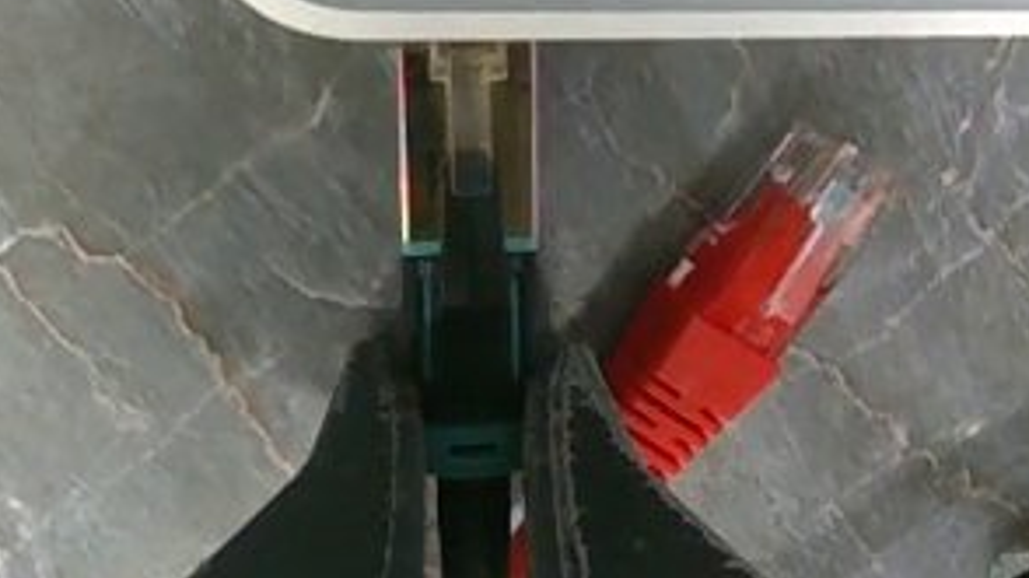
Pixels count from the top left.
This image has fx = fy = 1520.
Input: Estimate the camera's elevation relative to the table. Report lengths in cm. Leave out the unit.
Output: 13.1
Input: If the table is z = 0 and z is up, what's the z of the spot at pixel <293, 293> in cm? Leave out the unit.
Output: 0.0
